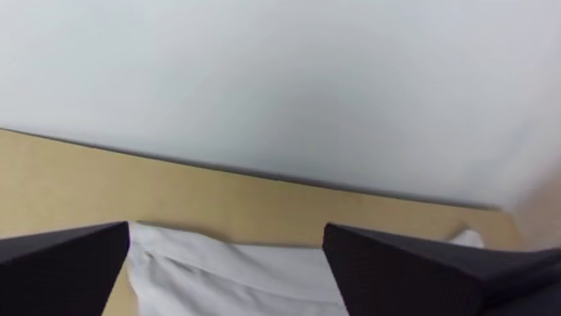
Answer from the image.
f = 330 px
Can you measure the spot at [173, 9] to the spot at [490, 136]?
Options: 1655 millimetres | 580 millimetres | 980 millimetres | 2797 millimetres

580 millimetres

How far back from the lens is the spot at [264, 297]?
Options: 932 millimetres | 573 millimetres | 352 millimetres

352 millimetres

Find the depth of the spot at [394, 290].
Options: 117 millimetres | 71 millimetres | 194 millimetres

71 millimetres

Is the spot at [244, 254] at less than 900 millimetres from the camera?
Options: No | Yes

Yes

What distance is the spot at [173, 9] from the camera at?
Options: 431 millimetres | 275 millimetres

275 millimetres

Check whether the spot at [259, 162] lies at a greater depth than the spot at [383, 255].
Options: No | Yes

Yes

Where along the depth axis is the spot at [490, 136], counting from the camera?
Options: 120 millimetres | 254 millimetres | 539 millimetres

539 millimetres

